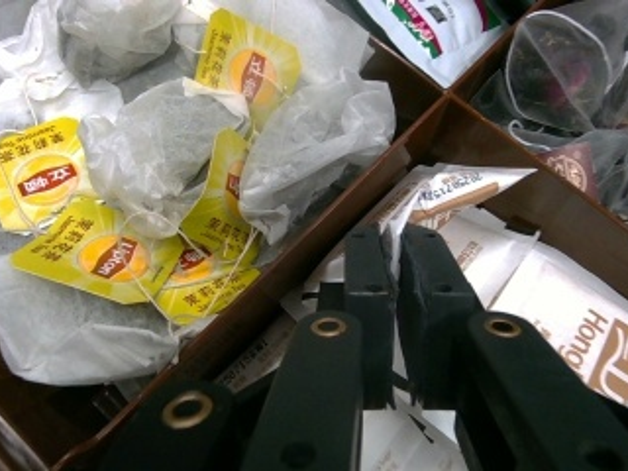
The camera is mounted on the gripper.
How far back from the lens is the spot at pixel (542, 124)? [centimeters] 13.9 cm
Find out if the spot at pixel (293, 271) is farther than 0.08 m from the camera yes
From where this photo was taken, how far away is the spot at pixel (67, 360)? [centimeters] 8.9 cm
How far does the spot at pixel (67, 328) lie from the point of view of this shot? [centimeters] 9.9 cm
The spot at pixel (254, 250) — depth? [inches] 4.7 in
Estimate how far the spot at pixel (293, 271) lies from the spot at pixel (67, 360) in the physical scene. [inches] 2.1 in
